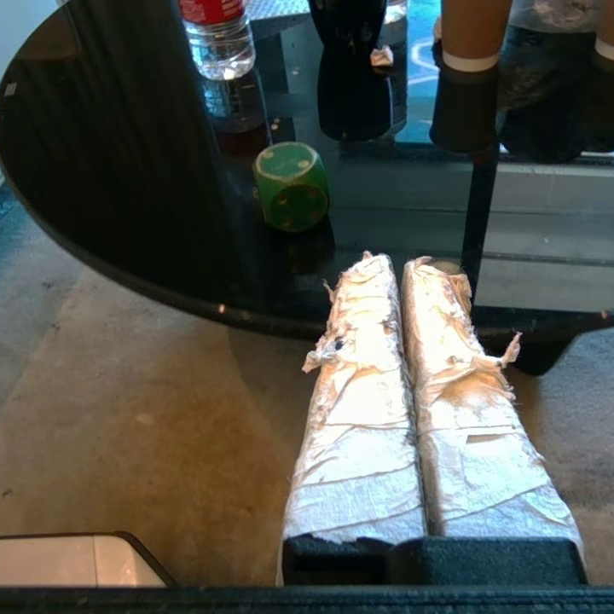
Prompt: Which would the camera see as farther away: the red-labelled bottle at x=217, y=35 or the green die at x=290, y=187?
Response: The red-labelled bottle

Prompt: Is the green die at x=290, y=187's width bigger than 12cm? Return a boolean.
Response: False

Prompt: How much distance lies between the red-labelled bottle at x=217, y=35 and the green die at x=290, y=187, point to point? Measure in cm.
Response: 26.2cm

